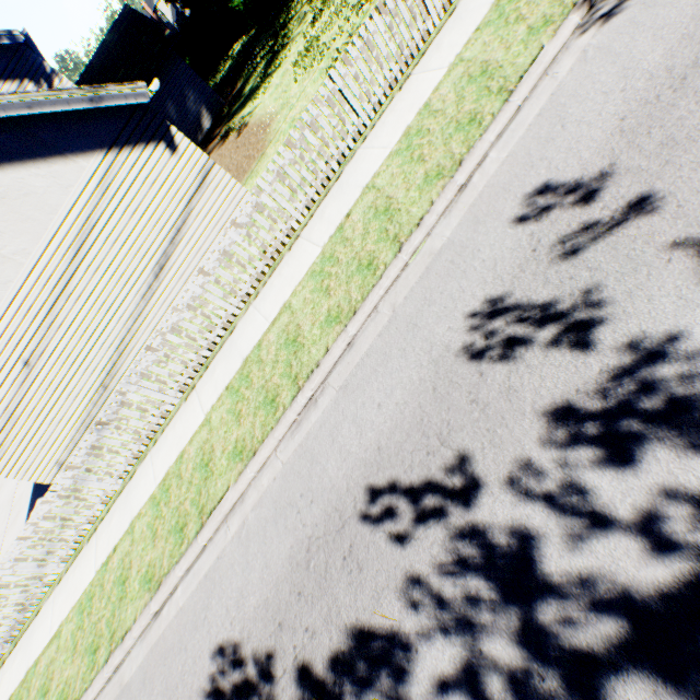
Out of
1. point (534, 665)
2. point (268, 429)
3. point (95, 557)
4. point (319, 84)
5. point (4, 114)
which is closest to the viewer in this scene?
point (534, 665)

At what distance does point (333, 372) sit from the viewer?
17.1 feet

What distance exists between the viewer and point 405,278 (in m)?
5.06

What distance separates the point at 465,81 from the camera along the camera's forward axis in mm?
5895

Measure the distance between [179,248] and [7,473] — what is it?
7695 millimetres

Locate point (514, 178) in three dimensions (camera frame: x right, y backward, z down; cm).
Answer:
(213, -452, -221)

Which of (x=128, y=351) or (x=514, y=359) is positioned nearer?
(x=514, y=359)

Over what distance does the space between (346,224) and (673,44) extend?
15.1ft

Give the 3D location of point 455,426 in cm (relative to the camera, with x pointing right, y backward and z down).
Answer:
(110, -366, 80)

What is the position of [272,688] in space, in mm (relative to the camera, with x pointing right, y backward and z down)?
(-830, -3768, 3644)

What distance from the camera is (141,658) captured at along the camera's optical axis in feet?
17.5

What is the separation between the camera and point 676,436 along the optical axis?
101 inches

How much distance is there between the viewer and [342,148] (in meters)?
7.52

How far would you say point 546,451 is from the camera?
3047 millimetres

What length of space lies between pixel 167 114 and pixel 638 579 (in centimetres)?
2575

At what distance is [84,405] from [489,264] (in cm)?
1098

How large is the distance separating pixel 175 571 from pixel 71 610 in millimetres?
3828

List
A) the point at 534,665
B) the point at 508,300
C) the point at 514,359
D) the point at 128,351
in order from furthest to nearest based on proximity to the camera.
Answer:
the point at 128,351
the point at 508,300
the point at 514,359
the point at 534,665

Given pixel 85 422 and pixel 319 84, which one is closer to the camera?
pixel 85 422

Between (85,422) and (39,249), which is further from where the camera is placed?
(85,422)

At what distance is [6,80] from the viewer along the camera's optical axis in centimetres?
1295

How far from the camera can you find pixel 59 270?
8234 mm

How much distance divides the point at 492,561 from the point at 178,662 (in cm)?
473
